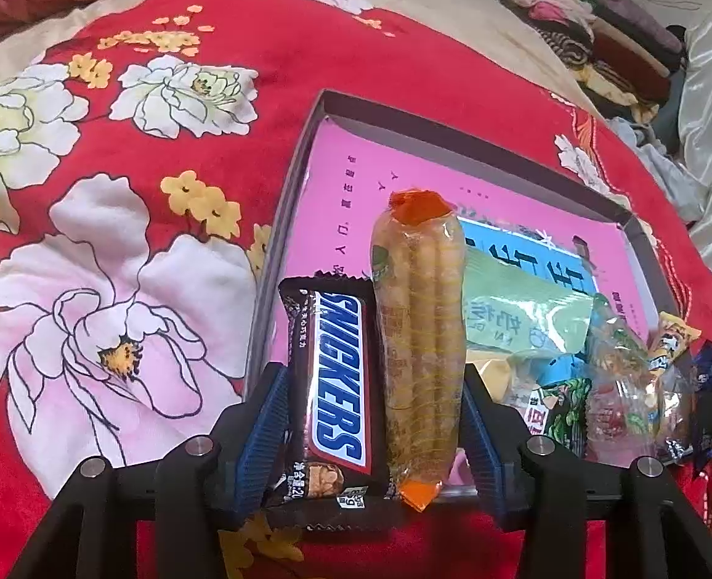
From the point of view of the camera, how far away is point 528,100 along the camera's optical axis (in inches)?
17.16

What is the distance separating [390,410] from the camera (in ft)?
0.323

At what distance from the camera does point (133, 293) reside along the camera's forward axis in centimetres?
15.6

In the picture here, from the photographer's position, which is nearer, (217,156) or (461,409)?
(461,409)

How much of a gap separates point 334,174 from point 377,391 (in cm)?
15.0

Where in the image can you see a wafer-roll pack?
(420,339)

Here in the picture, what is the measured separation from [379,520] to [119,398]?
9.6 centimetres

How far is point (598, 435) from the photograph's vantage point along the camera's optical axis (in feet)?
0.478

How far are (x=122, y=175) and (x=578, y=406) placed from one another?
9.50 inches

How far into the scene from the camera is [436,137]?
251 millimetres

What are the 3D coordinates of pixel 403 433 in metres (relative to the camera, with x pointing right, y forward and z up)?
(0.013, 0.098, -0.039)

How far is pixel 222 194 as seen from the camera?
16.9cm

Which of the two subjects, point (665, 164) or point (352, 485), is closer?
point (352, 485)

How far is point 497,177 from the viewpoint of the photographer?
269 millimetres

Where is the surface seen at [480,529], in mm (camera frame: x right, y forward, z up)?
(50, 129, -100)

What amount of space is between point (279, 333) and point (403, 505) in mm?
82

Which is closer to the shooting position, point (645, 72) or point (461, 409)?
point (461, 409)

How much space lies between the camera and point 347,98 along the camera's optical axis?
0.750 feet
